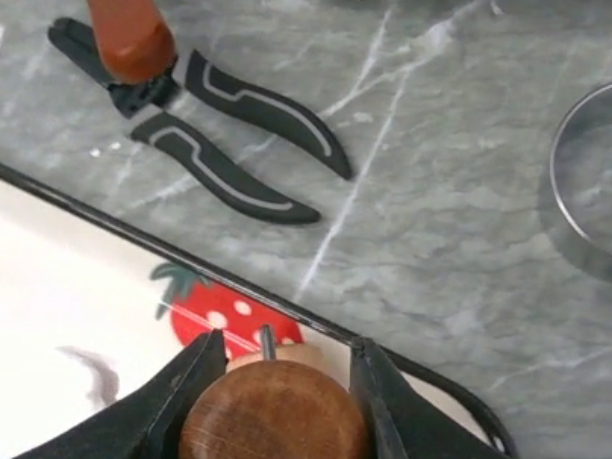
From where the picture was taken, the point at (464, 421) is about 0.256 m away.
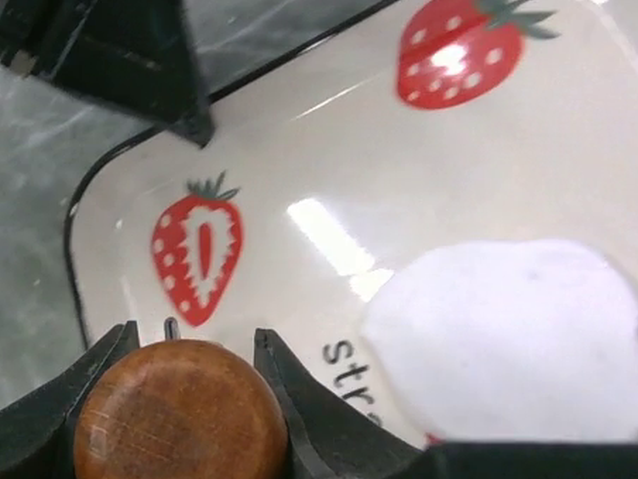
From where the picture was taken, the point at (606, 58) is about 0.248 m away.
